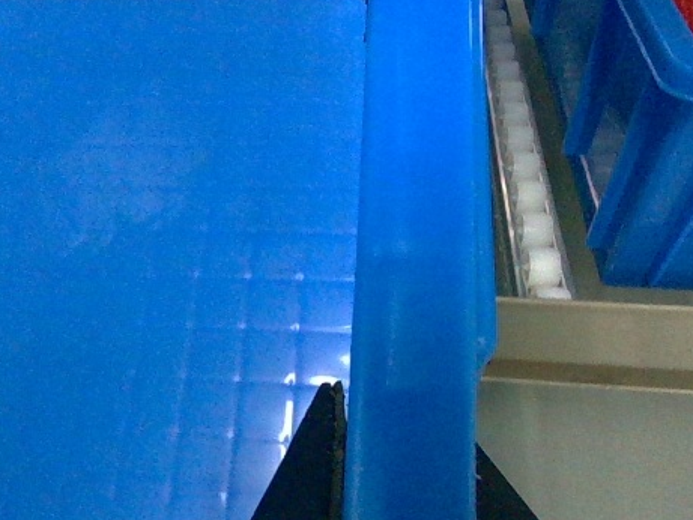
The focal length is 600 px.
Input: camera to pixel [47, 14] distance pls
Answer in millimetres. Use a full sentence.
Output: Pixel [47, 14] sits 295 millimetres from the camera.
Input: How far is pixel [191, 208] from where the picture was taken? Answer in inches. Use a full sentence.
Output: The depth of pixel [191, 208] is 10.2 inches.
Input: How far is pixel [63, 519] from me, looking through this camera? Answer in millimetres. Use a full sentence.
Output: The camera sees pixel [63, 519] at a depth of 217 millimetres.
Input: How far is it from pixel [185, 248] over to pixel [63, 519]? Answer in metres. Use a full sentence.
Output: The real-world distance between pixel [185, 248] and pixel [63, 519] is approximately 0.114 metres.
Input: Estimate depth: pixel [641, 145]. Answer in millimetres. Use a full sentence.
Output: In camera coordinates, pixel [641, 145] has a depth of 348 millimetres.
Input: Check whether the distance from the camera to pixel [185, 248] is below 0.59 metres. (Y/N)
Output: Y.
